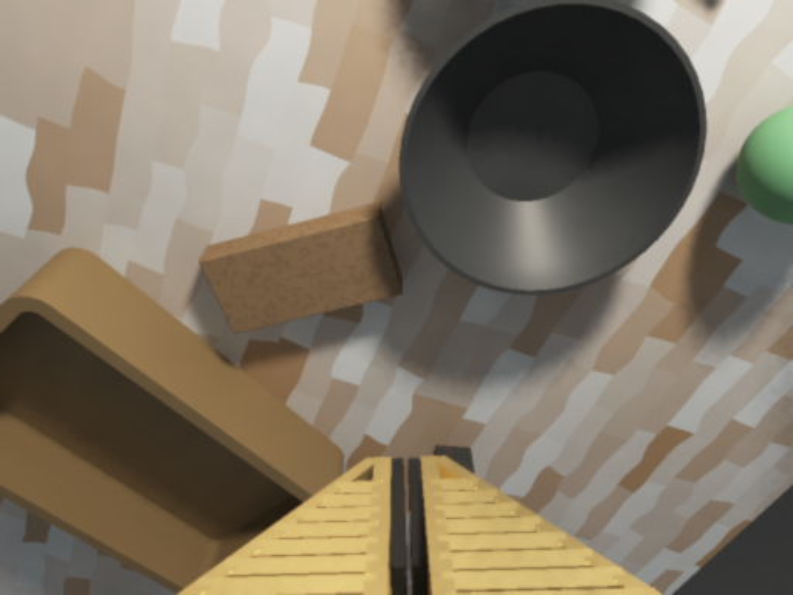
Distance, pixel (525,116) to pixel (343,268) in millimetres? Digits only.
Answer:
120
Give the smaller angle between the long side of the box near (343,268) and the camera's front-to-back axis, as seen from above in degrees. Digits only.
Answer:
76
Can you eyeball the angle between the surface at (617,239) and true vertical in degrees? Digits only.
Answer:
37
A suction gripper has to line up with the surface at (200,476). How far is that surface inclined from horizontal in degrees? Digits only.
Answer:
0
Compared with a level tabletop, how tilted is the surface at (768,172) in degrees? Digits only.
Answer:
63
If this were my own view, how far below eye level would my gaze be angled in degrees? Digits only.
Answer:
59
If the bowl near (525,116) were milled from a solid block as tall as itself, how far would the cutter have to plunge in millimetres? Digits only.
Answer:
39
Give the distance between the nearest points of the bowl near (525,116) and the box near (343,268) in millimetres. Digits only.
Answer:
28
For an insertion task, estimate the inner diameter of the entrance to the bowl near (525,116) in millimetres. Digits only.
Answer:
129
